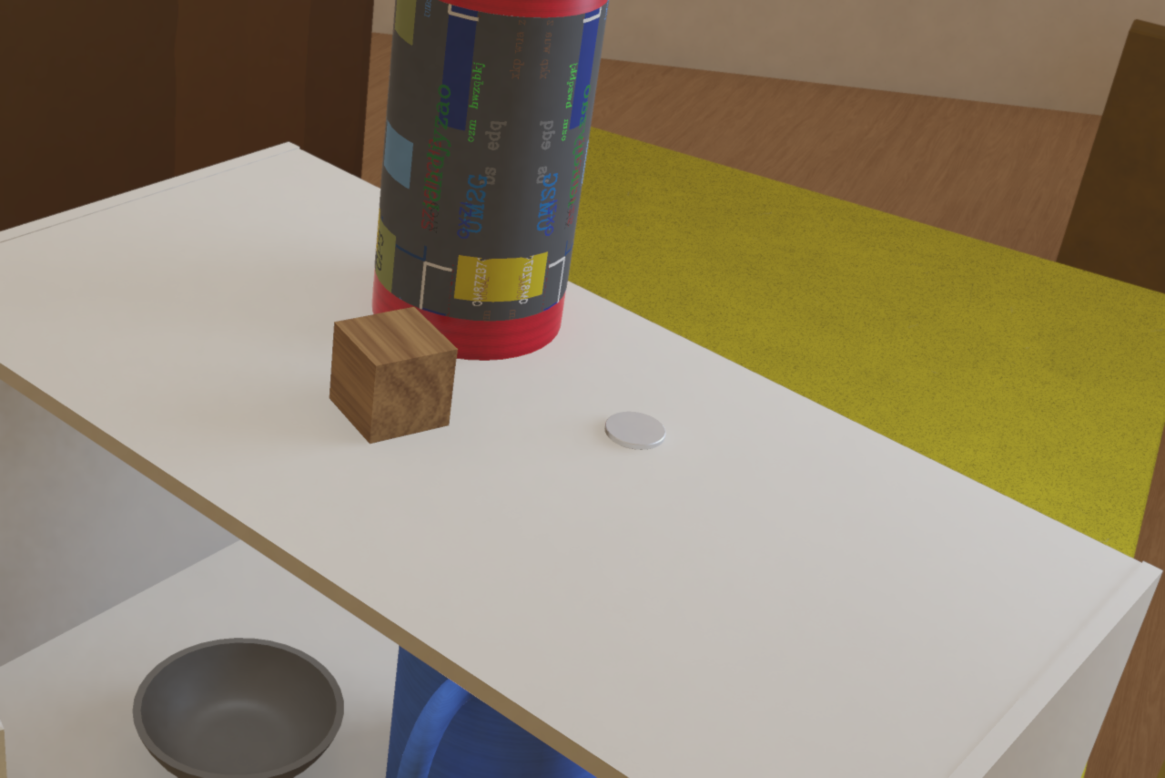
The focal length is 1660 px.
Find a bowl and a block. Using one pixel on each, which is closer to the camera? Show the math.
Bowl: at (238, 710), depth ≈ 64.6 cm
Block: at (392, 374), depth ≈ 48.4 cm
Comparison: 48.4 < 64.6
Closer: block
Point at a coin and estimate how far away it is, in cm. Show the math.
Position in the image: (634, 430)
Edge pixels: (604, 430), (664, 430)
Span in pixels = 664 - 604 = 60 px
Physical span ≈ 1.9 cm
Depth = focal length × physical span / span in pixels = 1660 × 1.9 / 60 = 52.6 cm
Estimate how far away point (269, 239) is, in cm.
59.6
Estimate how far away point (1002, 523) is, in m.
0.50
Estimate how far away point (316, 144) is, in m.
1.75
